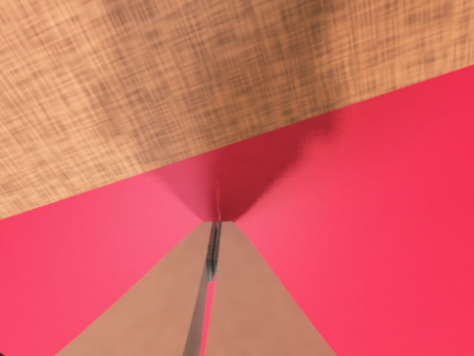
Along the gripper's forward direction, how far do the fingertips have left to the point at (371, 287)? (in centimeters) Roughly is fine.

1 cm

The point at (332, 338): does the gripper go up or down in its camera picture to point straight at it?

down

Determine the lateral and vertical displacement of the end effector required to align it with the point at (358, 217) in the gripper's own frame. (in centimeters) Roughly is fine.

7 cm to the right, 0 cm up

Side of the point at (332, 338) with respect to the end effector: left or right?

right

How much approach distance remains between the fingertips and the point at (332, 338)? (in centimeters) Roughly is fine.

1 cm

